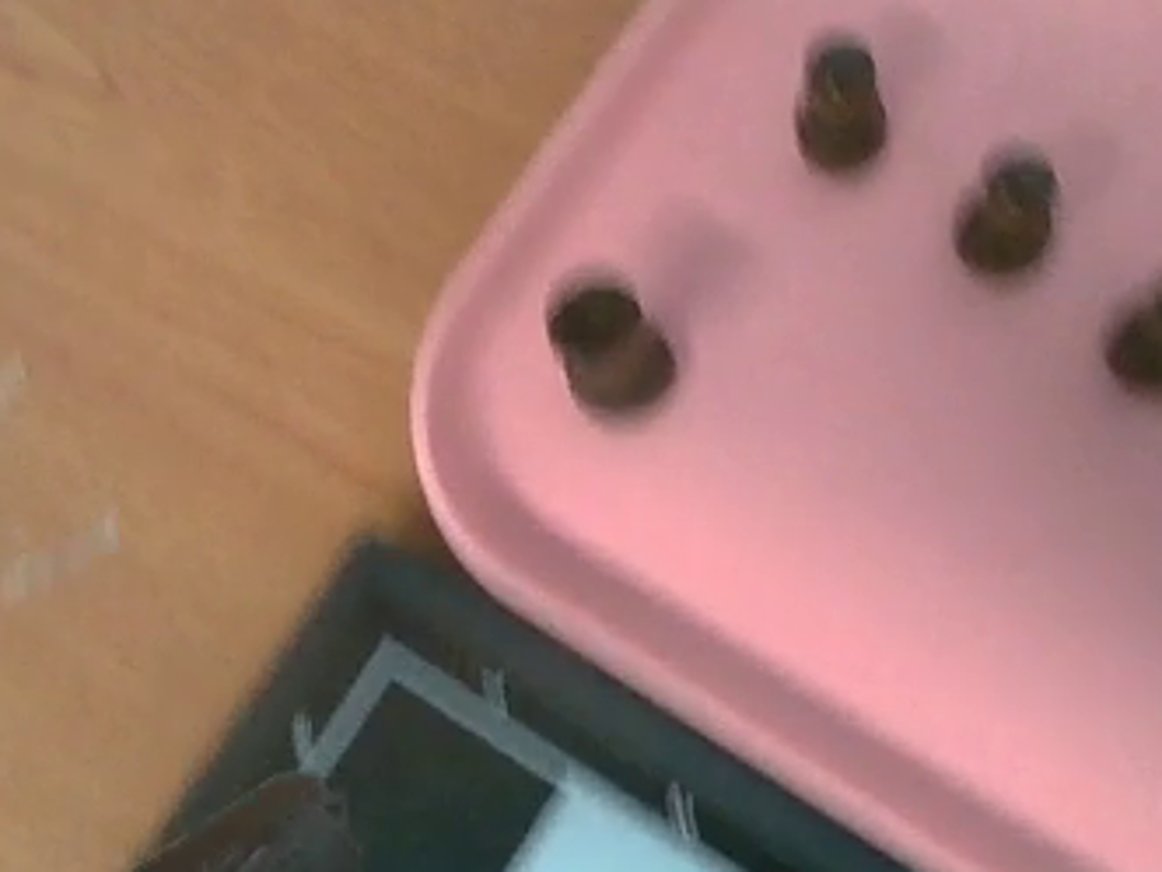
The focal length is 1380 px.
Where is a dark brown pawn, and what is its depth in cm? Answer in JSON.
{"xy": [617, 365], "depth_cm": 19.2}
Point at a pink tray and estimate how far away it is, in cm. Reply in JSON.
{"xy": [1009, 611], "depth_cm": 20.7}
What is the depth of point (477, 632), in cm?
19.8
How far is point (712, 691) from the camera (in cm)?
19.8
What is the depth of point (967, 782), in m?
0.201
